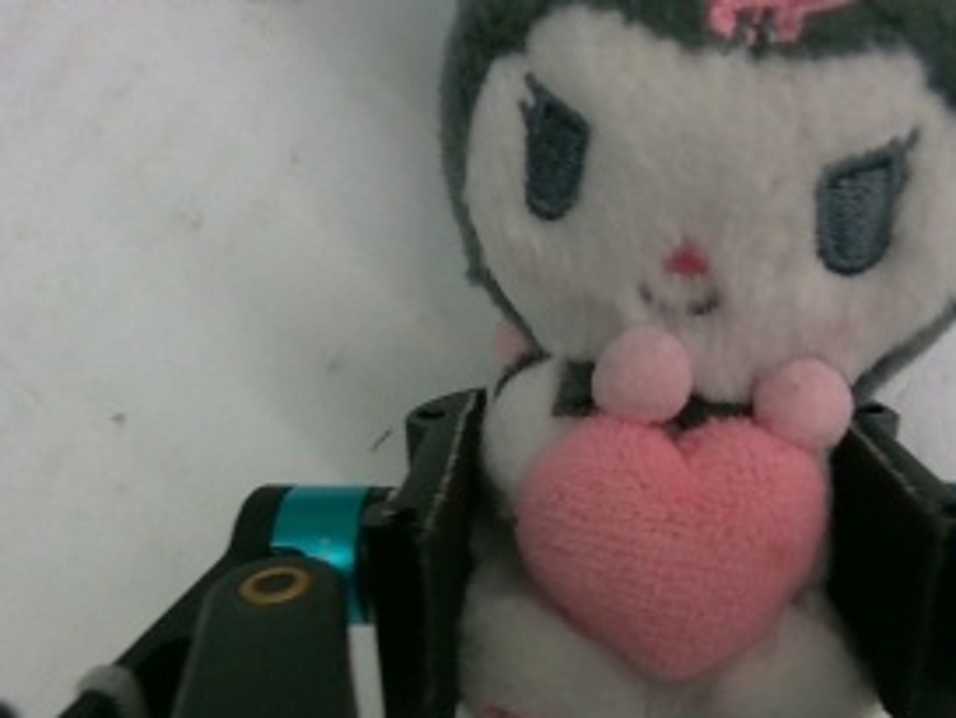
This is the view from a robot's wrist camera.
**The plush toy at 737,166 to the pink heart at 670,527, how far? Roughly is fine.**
3 centimetres

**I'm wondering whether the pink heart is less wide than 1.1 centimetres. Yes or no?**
No

